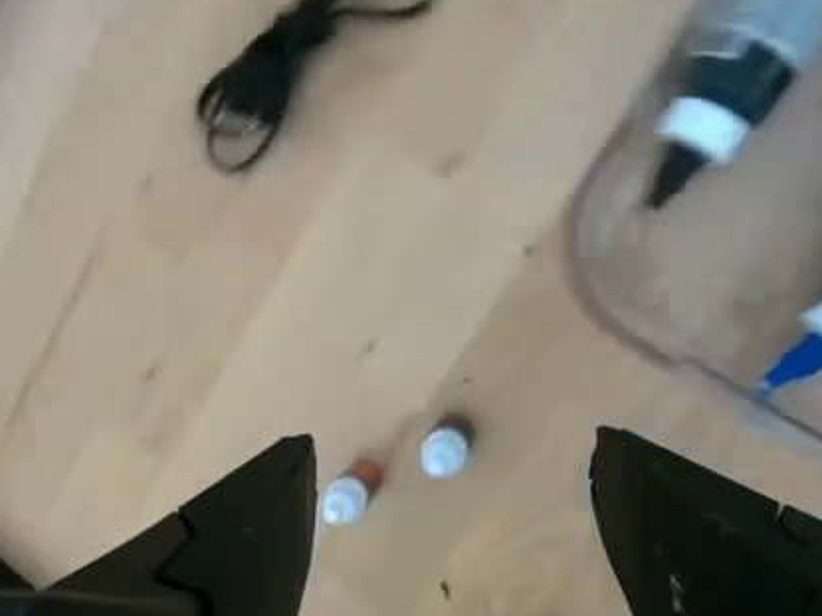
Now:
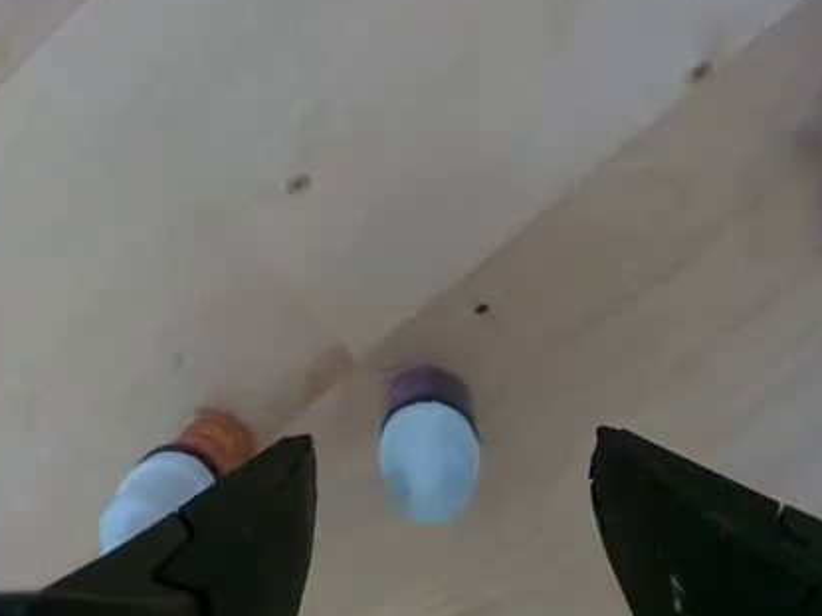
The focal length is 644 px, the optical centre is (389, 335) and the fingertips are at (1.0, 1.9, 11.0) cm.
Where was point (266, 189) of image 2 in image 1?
[356, 352]
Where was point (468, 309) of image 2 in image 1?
[461, 381]
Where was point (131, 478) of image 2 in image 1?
[332, 485]
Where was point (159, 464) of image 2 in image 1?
[341, 483]
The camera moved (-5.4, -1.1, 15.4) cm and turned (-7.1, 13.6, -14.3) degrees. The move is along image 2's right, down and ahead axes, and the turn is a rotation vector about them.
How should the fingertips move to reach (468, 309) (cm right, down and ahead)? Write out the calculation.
In image 1: (461, 381)
Lens distortion: small
Without the rotation = (461, 381) rotated by (7.1, -13.6, 14.3) degrees = (305, 299)
Disparity in x = 305 - 468 = -163 px
Pixels from centre = 305 - 389 = -84 px
Depth = (focal length * move right - pixels from centre * move ahead) / disparity = (644 * (-5.4) - (-84) * 15.4) / (-163) = (-3477.6 - (-1293.6)) / (-163) = -2184 / (-163) = 13.4 cm
Right of the camera = (x - centre x) * depth / focal length = (468 - 389) * 13.4 / 644 = 1.6 cm
Down from the camera = (y - centre y) * depth / focal length = (309 - 335) * 13.4 / 644 = -0.5 cm
Offset = (right, down, depth) - fingertips = (1.6, -0.5, 13.4) - (1.0, 1.9, 11.0) = (0.6, -2.4, 2.4) cm
Is that point where the fingertips would close? no
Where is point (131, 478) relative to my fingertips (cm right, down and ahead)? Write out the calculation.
In image 1: (332, 485)
Lens distortion: small
Without the rotation = (332, 485) rotated by (7.1, -13.6, 14.3) degrees = (148, 371)
Disparity in y = 371 - 478 = -107 px
Pixels from centre = 371 - 335 = 36 px
Depth = (focal length * move down - pixels from centre * move ahead) / disparity = (644 * (-1.1) - 36 * 15.4) / (-107) = (-708.4 - 554.4) / (-107) = -1262.8 / (-107) = 11.8 cm
Right of the camera = (x - centre x) * depth / focal length = (131 - 389) * 11.8 / 644 = -4.7 cm
Down from the camera = (y - centre y) * depth / focal length = (478 - 335) * 11.8 / 644 = 2.6 cm
Offset = (right, down, depth) - fingertips = (-4.7, 2.6, 11.8) - (1.0, 1.9, 11.0) = (-5.7, 0.7, 0.8) cm
Is that point where the fingertips would close? no
